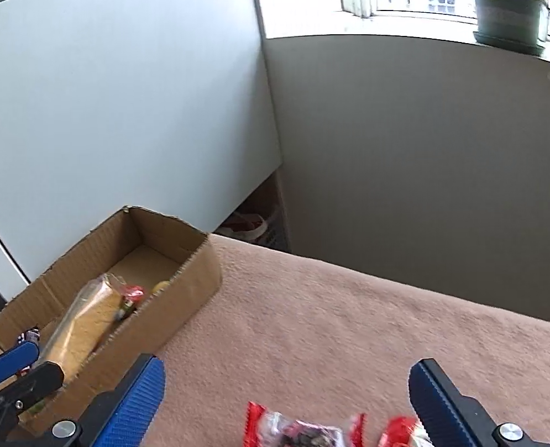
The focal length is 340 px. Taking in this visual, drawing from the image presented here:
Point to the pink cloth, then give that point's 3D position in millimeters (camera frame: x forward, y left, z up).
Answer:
[421,338], at (263, -127, -97)

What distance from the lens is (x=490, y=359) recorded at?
0.751 feet

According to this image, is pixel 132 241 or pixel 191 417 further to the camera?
pixel 132 241

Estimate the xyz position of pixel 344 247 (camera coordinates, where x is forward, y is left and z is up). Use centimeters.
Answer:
(89.8, -18.6, -6.3)

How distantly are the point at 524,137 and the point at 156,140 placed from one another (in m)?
0.649

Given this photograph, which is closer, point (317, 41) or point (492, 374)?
point (492, 374)

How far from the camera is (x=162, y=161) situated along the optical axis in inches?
20.62

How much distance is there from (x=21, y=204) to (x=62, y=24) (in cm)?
23.1

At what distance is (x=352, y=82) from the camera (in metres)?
0.637

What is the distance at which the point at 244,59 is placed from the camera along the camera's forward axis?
64.0 cm

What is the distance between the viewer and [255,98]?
700 mm

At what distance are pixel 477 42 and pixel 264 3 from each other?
436 mm

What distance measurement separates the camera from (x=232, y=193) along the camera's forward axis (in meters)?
0.702

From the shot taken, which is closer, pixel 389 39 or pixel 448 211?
pixel 389 39

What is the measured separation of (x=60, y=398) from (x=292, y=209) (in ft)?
2.509

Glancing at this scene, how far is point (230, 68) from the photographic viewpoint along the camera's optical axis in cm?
61.4

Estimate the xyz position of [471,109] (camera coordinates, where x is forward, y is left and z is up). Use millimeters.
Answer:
(539, -362, 225)

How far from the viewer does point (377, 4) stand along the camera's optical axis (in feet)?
3.679
